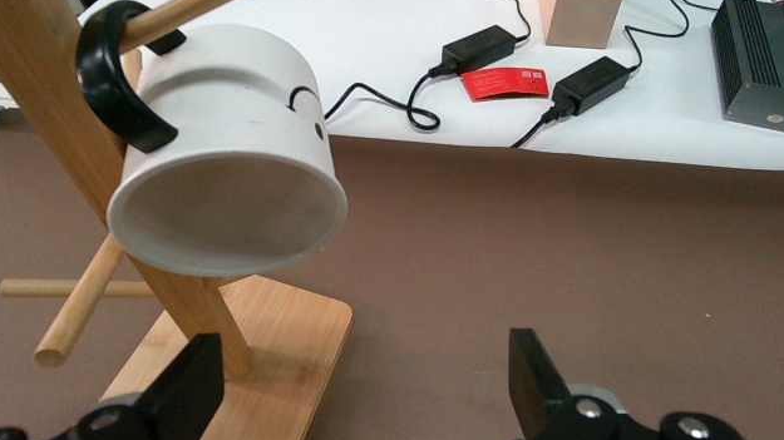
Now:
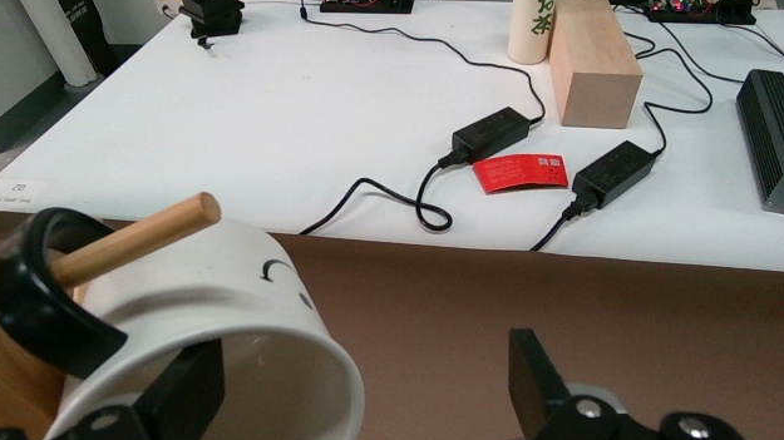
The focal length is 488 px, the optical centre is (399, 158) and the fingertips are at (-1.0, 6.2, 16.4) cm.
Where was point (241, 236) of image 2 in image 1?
[276, 54]
